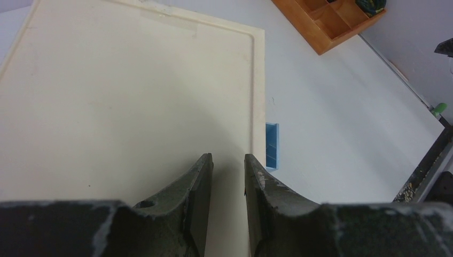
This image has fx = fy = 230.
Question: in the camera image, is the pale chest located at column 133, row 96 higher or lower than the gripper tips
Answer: higher

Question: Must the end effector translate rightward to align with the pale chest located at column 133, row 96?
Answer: no

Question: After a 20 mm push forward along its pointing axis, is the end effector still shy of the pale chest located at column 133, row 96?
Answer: yes

